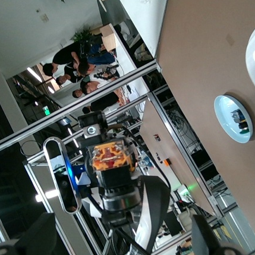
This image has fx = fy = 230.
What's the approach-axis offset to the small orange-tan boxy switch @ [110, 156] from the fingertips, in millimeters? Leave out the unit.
83

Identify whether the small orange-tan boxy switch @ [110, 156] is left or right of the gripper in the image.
left

